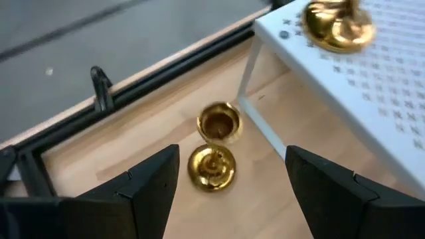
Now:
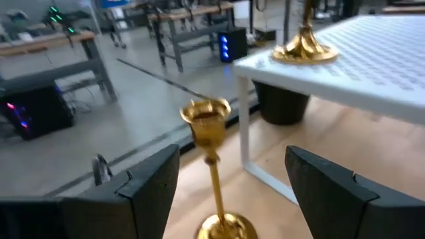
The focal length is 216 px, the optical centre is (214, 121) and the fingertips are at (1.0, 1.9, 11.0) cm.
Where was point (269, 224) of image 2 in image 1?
[247, 159]
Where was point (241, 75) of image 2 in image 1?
[260, 37]
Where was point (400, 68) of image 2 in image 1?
[413, 87]
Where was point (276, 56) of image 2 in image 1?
[304, 21]
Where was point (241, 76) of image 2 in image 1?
[259, 38]
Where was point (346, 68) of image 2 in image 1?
[366, 71]
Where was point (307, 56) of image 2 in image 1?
[335, 39]
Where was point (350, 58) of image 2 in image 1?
[379, 50]
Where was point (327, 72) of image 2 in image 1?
[346, 72]
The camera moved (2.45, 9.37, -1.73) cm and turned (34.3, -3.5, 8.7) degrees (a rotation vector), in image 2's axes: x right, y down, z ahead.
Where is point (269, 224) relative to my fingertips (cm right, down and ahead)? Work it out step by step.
In image 1: (247, 159)
Lens distortion: small
Without the rotation = (247, 159) rotated by (-34.3, 3.5, -8.7) degrees = (296, 323)
Shift in y = 323 - 224 = 99 px
Pixels from centre = 323 - 121 = 202 px
Depth = (focal length · move down - pixels from centre · move ahead) / shift = (216 · 9.37 - 202 · (-1.73)) / 99 = (2023.92 - (-349.46)) / 99 = 2373.38 / 99 = 24.0 cm
Right of the camera = (x - centre x) · depth / focal length = (269 - 214) · 24.0 / 216 = 6.1 cm
Down from the camera = (y - centre y) · depth / focal length = (224 - 121) · 24.0 / 216 = 11.4 cm
Offset = (right, down, depth) - fingertips = (6.1, 11.4, 24.0) - (1.0, 1.9, 11.0) = (5.1, 9.5, 13.0) cm
Would the fingertips close on that exact spot? no
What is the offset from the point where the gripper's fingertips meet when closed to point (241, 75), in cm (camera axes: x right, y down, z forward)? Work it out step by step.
In image 1: (260, 37)
Lens distortion: small
Without the rotation = (260, 37) rotated by (-34.3, 3.5, -8.7) degrees = (269, 164)
Shift in y = 164 - 75 = 89 px
Pixels from centre = 164 - 121 = 43 px
Depth = (focal length · move down - pixels from centre · move ahead) / shift = (216 · 9.37 - 43 · (-1.73)) / 89 = (2023.92 - (-74.39)) / 89 = 2098.31 / 89 = 23.6 cm
Right of the camera = (x - centre x) · depth / focal length = (241 - 214) · 23.6 / 216 = 3.0 cm
Down from the camera = (y - centre y) · depth / focal length = (75 - 121) · 23.6 / 216 = -5.0 cm
Offset = (right, down, depth) - fingertips = (3.0, -5.0, 23.6) - (1.0, 1.9, 11.0) = (2.0, -6.9, 12.6) cm
Would the fingertips close on that exact spot? no
